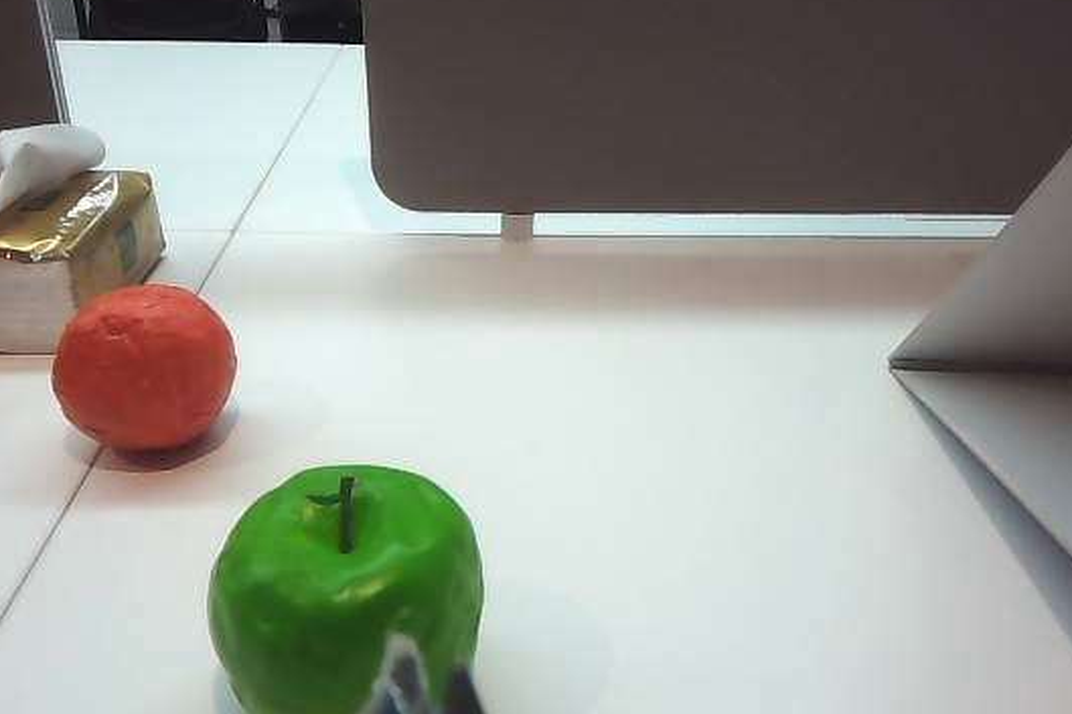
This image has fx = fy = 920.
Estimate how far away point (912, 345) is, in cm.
48.1
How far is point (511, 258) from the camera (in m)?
0.624
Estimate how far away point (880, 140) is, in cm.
63.2
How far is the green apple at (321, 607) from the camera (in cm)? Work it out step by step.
Physical span ≈ 7.9 cm
Edge pixels: (223, 667), (469, 517)
Span in pixels = √((469 − 223)² + (667 − 517)²) = 288 px
Depth = focal length × physical span / span in pixels = 920 × 7.9 / 288 = 25.2 cm
